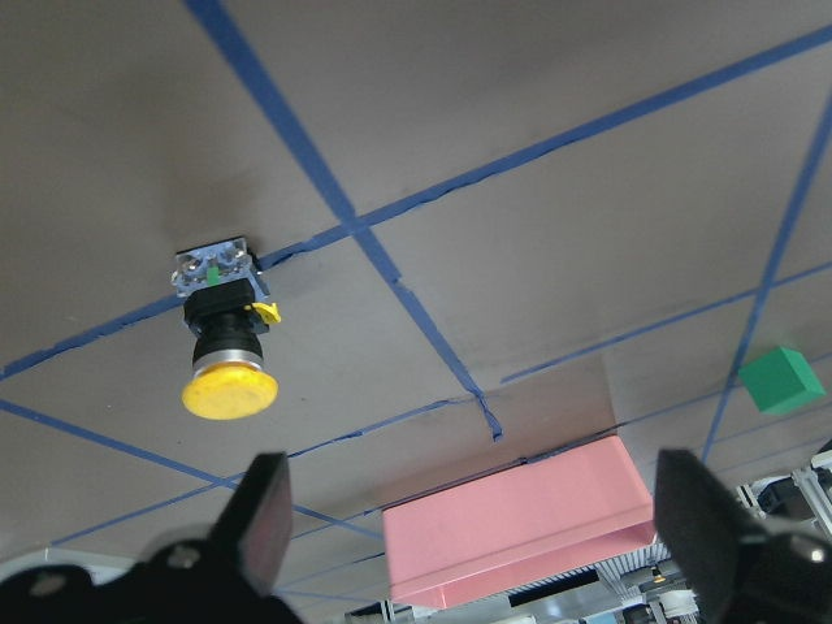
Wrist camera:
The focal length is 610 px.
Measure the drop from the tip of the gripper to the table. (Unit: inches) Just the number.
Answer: 5.8
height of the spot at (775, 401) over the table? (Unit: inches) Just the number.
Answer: 1.4
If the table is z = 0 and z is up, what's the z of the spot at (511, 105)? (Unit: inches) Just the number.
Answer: 0.0
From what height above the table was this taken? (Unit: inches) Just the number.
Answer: 7.8
